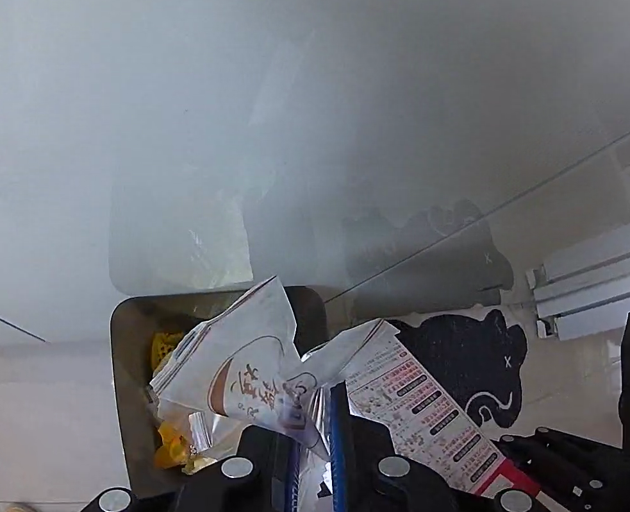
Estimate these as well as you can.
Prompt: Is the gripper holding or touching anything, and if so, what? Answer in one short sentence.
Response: The gripper appears to be holding crumpled paper packaging, including a white bag with brown printing.

Prompt: how far is the open trash bin located at column 119, row 366 from the spot located at column 246, row 379 in real life
I need it in cm.
Response: 22.7 centimetres

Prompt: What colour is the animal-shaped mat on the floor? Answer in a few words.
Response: Black or very dark grey

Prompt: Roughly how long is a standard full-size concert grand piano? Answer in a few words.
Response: About 2.7 metres (9 feet)

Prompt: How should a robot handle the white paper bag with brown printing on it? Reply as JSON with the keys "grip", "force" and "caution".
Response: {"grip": "pinch a folded part of the paper between the fingers", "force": "light", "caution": "move slowly, as thin paper can tear or spill anything left inside"}

